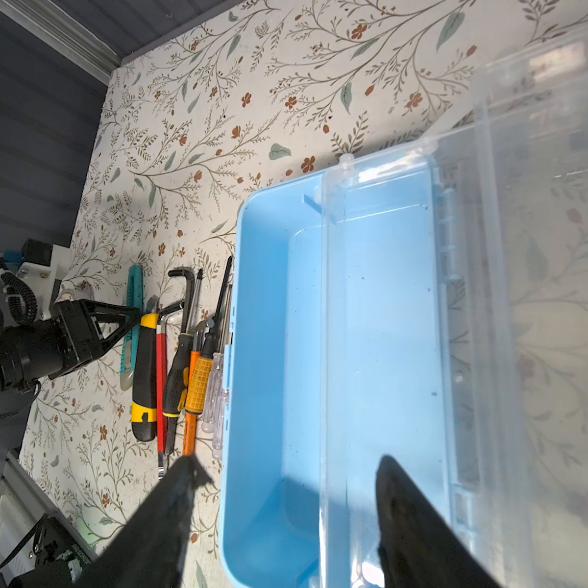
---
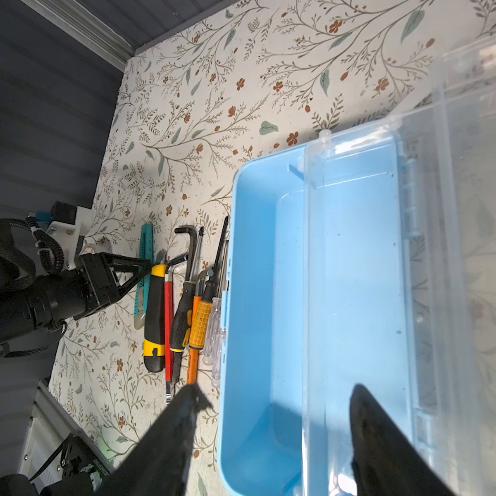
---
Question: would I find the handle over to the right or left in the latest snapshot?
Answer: Left

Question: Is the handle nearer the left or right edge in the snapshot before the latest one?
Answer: Left

